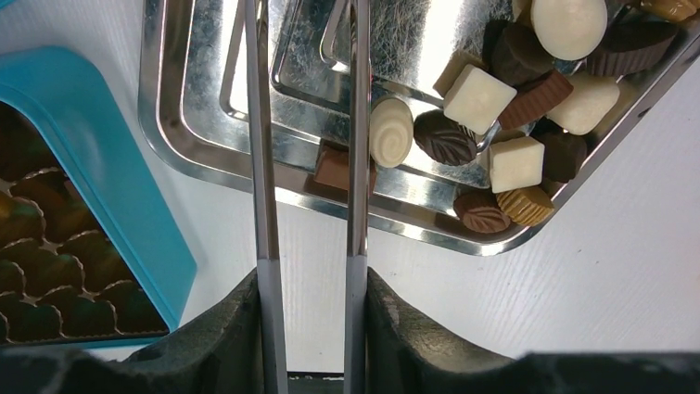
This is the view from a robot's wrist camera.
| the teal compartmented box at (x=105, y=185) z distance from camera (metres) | 0.207 |
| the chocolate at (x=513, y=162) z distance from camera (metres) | 0.223 |
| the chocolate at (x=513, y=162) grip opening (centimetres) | 2.9 |
